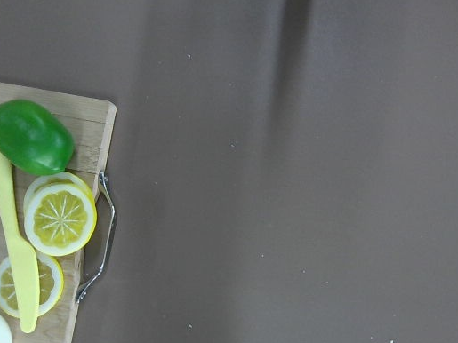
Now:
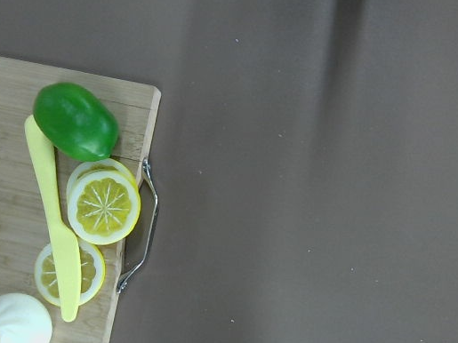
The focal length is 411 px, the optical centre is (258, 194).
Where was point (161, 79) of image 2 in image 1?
[116, 94]
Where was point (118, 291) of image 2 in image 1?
[77, 300]
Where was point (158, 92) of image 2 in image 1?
[114, 107]
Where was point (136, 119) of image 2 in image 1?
[92, 133]
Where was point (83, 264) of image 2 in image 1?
[41, 276]
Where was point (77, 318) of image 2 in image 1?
[37, 329]
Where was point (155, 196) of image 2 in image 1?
[112, 207]
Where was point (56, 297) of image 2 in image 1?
[15, 309]
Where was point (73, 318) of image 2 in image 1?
[32, 329]
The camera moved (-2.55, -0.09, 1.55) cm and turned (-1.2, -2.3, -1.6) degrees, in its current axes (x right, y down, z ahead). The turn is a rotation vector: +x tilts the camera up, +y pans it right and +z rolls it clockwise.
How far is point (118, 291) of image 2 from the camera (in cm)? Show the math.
Match in image 1: (77, 300)
Lens distortion: small
With the camera's turn undone = (77, 300) rotated by (1.2, 2.3, 1.6) degrees = (95, 284)
Parallax in x = 95 - 118 = -23 px
Pixels from centre = 95 - 258 = -163 px
Depth = (focal length * move right - pixels from centre * move ahead) / parallax = (411 * (-2.55) - (-163) * 1.55) / (-23) = (-1048.05 - (-252.65)) / (-23) = -795.4 / (-23) = 34.6 cm
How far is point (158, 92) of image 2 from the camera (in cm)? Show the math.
Match in image 1: (114, 107)
Lens distortion: small
With the camera's turn undone = (114, 107) rotated by (1.2, 2.3, 1.6) degrees = (134, 95)
Parallax in x = 134 - 158 = -24 px
Pixels from centre = 134 - 258 = -124 px
Depth = (focal length * move right - pixels from centre * move ahead) / parallax = (411 * (-2.55) - (-124) * 1.55) / (-24) = (-1048.05 - (-192.2)) / (-24) = -855.85 / (-24) = 35.7 cm
